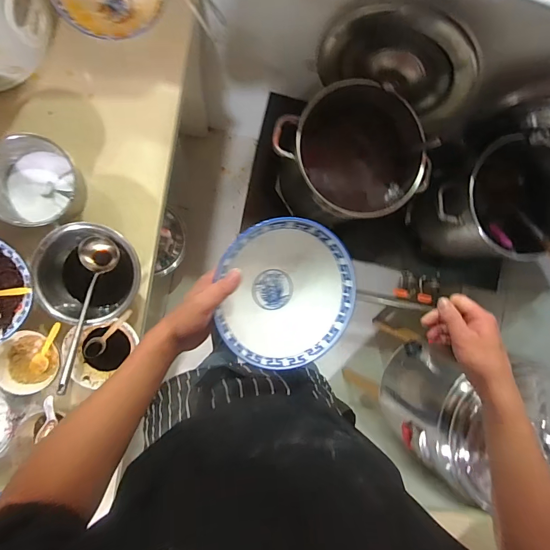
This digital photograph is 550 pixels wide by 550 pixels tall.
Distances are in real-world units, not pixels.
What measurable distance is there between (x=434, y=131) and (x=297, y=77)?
0.43m

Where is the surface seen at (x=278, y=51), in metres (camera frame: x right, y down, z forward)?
(0.009, -0.573, 0.948)

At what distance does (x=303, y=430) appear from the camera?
44.3 cm

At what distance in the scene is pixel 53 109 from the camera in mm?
683

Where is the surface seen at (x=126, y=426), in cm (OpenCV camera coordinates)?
(-16.5, 16.9, 41.2)

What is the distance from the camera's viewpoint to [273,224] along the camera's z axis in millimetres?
455

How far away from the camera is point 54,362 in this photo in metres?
0.66

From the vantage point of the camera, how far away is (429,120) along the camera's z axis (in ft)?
3.54

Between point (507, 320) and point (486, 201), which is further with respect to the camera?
point (507, 320)

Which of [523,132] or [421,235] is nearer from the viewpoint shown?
[523,132]

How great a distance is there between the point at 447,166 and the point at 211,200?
32.67 inches

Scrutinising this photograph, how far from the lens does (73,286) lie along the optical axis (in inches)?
27.13

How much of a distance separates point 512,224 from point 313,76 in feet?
2.27

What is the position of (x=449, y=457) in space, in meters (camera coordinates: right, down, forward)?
(0.402, 0.420, 0.850)

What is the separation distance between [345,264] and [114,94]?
0.58 meters

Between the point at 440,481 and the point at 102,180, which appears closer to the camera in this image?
the point at 102,180

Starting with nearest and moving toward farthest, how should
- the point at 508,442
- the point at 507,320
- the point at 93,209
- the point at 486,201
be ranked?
the point at 508,442, the point at 93,209, the point at 486,201, the point at 507,320

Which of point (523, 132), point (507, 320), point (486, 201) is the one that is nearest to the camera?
point (523, 132)

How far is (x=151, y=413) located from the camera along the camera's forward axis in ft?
2.27

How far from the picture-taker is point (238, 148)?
140.1 centimetres

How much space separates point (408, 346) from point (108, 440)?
0.92 meters

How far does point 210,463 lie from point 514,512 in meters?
0.35

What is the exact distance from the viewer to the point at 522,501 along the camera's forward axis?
42.1 centimetres
